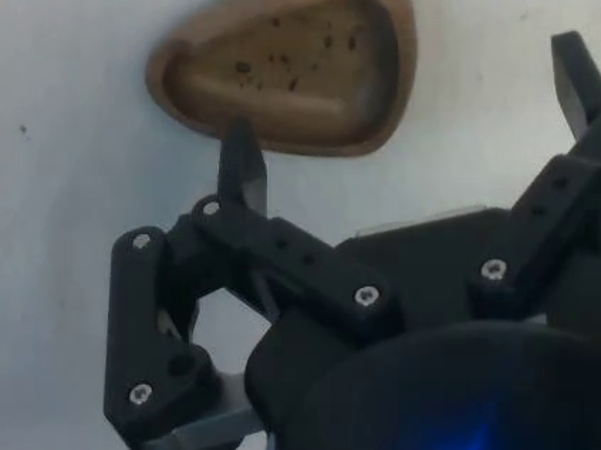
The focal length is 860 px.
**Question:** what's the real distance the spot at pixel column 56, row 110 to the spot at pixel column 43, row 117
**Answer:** 0.006 m

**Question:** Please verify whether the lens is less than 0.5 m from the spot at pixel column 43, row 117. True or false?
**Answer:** True

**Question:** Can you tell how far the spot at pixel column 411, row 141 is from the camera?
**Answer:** 0.360 m

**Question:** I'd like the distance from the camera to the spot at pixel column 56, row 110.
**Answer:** 0.323 m

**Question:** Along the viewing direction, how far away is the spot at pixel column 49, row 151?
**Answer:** 0.334 m

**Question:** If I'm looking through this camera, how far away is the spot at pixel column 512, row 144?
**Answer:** 0.370 m

